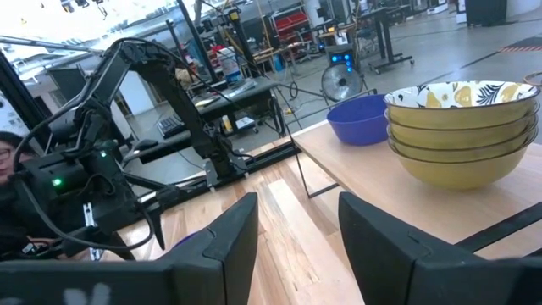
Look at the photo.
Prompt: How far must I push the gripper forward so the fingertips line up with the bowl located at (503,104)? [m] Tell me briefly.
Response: 0.104 m ahead.

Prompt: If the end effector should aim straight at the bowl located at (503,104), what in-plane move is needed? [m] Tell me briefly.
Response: The offset is 0.159 m right and 0.020 m up.

